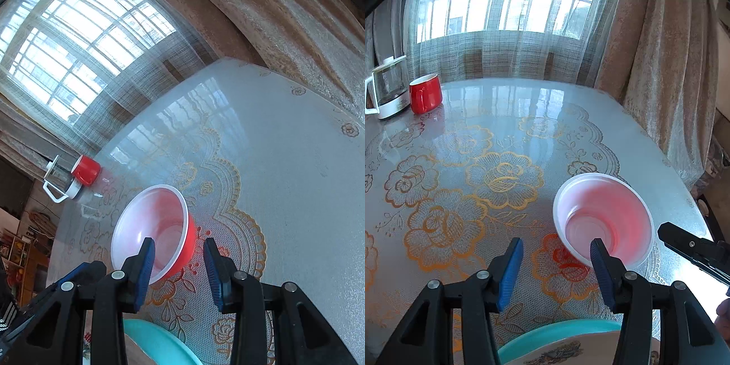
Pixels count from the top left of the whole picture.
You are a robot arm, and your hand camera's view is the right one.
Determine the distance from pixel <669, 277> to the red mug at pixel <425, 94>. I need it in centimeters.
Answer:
Best guess: 59.4cm.
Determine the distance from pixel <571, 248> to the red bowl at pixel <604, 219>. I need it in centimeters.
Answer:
Best guess: 9.6cm.
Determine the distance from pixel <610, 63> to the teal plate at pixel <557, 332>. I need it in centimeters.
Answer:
Best guess: 90.6cm.
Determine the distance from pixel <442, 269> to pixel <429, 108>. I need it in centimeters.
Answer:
Best guess: 38.1cm.
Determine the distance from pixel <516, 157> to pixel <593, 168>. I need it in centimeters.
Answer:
Best guess: 12.8cm.
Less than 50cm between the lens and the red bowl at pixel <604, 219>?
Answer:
yes
